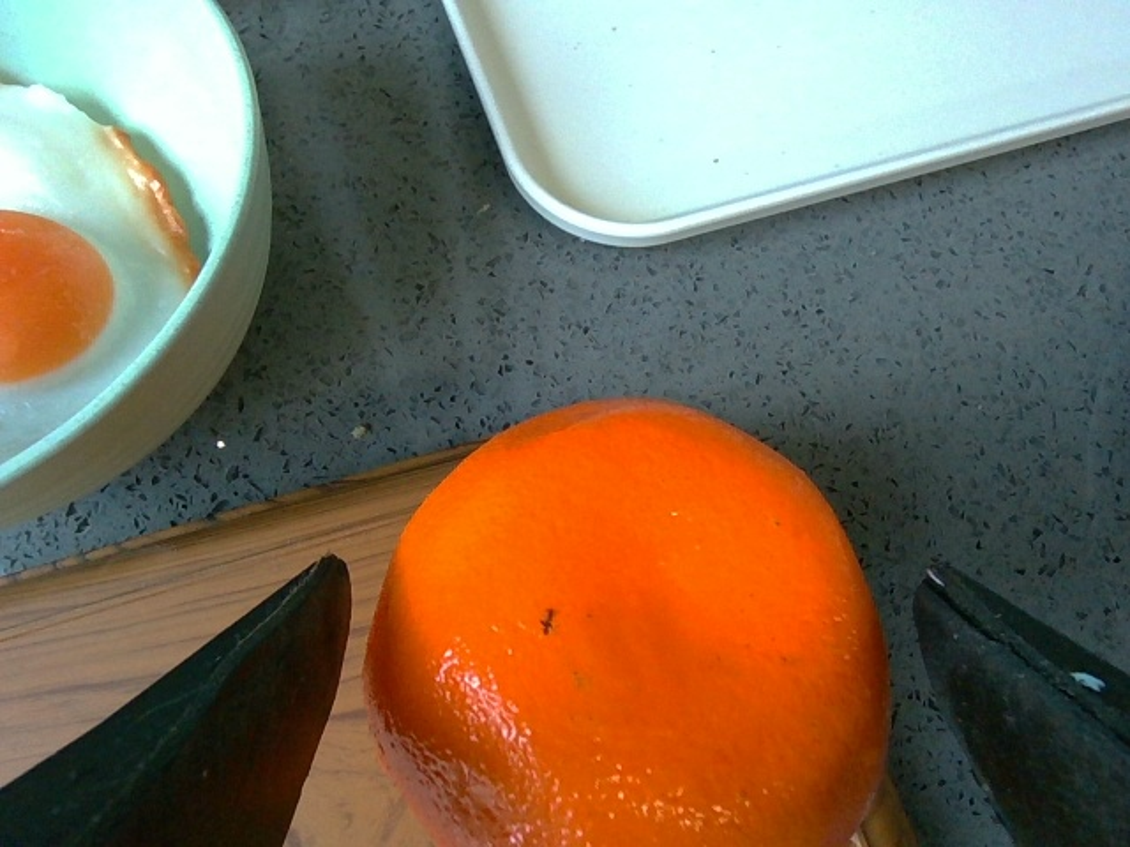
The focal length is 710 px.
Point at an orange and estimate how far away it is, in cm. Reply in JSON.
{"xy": [625, 618], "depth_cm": 7.8}
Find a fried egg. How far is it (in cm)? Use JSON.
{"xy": [106, 265], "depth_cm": 14.7}
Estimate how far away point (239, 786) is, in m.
0.07
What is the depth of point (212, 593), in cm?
13.6
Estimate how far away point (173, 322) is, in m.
0.10
